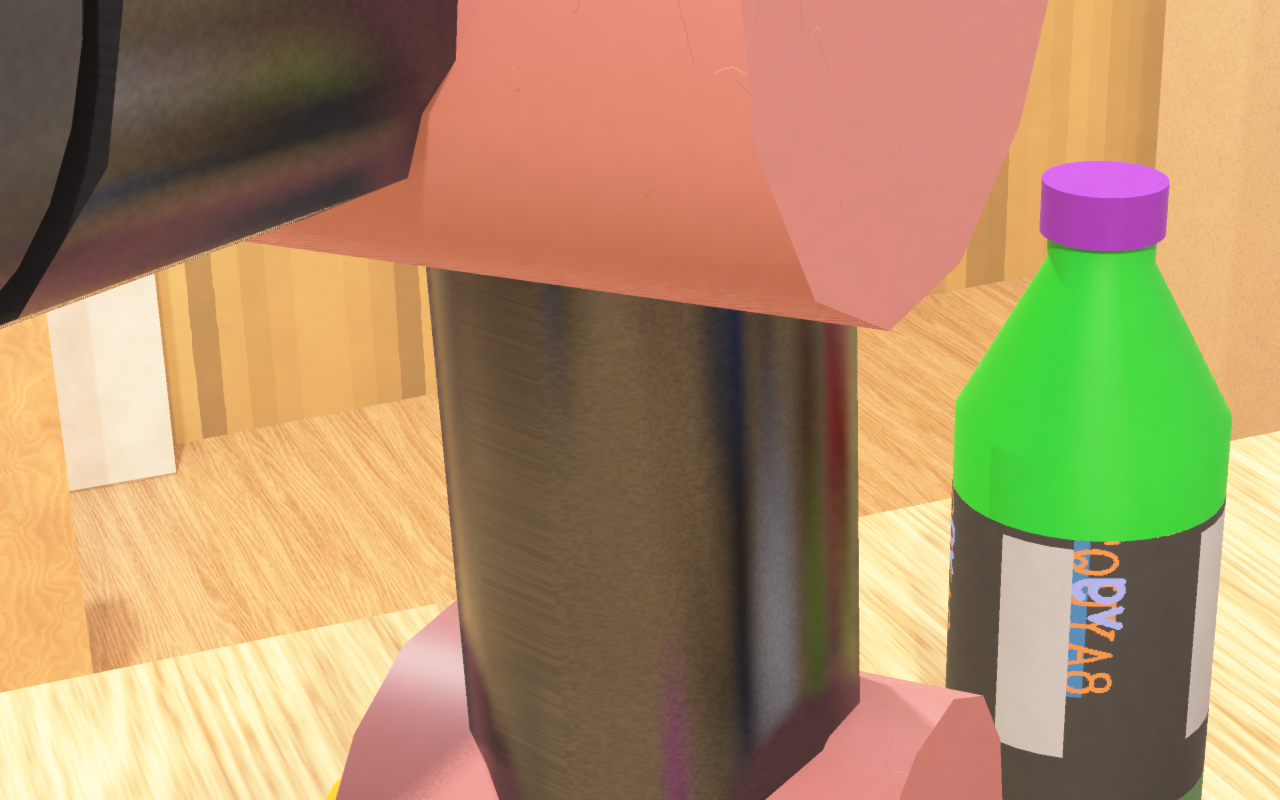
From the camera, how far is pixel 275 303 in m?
2.857

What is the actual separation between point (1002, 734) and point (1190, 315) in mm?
2238

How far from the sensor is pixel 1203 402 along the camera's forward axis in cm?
55.4

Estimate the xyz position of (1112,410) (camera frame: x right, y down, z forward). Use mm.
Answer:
(111, 2, 544)

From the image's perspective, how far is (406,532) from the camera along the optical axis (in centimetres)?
261.7

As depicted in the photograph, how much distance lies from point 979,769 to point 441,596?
6.850 feet

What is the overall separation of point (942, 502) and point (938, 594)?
0.240 feet

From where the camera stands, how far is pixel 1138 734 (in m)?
0.572

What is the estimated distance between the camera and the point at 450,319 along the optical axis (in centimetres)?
34.5

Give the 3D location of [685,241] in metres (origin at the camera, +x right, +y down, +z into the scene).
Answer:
(0.003, -0.012, 0.174)

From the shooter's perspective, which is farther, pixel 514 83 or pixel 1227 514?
pixel 1227 514

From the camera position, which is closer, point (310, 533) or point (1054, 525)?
point (1054, 525)

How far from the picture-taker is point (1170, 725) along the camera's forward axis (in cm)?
57.6

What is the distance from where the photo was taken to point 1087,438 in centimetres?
54.4

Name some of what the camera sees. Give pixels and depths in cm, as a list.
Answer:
- bottle (1091, 510): 54.8 cm

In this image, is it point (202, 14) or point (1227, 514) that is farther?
point (1227, 514)

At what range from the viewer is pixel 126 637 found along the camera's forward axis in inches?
94.52

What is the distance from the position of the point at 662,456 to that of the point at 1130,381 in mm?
238
